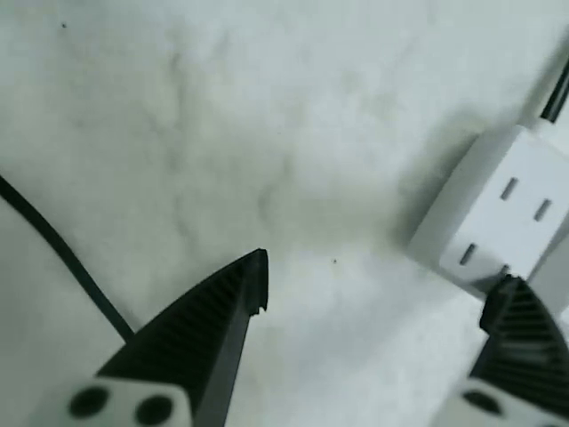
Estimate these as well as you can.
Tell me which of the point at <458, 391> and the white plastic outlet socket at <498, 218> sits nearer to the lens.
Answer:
point at <458, 391>
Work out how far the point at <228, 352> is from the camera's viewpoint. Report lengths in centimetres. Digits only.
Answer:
9.6
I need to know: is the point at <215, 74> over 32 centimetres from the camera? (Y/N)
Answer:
N
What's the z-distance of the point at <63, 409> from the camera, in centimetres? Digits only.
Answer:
7.0
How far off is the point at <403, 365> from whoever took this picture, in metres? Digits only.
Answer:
0.147
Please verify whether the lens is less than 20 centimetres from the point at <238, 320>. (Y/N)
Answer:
Y
